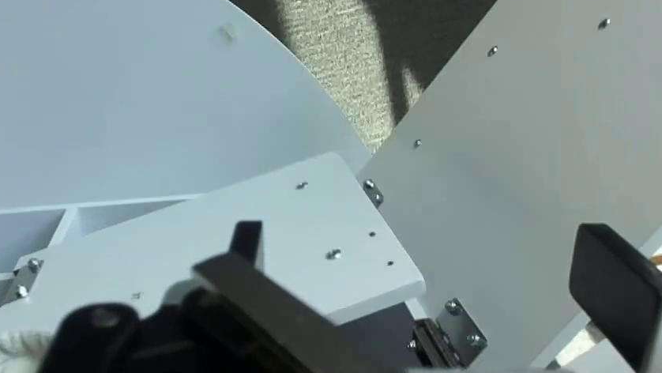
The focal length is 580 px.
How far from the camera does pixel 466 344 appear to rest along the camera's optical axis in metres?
0.337

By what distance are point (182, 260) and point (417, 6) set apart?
1111mm

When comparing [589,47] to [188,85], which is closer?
[589,47]

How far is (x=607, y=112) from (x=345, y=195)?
0.160m

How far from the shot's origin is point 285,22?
1.267m

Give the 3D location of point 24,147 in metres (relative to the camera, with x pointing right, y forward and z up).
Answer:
(-0.287, 0.531, 0.037)

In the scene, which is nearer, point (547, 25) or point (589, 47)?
point (589, 47)

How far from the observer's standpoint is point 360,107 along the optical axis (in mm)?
1389

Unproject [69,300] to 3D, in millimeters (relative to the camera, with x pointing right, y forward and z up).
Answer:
(-152, 334, -66)

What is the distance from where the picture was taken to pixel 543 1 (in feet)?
1.496

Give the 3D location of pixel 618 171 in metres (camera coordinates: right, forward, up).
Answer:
(0.153, 0.314, 0.009)

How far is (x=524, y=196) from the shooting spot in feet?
1.188

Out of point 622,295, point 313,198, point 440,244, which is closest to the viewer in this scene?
point 622,295

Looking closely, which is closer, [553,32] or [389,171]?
[553,32]

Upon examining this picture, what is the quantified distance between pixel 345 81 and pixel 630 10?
3.292 ft

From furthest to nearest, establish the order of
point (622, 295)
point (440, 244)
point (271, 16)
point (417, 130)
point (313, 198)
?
point (271, 16)
point (417, 130)
point (440, 244)
point (313, 198)
point (622, 295)

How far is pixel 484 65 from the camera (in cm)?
47.6

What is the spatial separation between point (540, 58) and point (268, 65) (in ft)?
0.845

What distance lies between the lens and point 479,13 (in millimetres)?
1350

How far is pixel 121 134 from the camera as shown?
21.54 inches

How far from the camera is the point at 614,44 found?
1.200ft

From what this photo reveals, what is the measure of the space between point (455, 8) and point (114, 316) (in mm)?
1346

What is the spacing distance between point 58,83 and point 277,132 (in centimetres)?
21.0
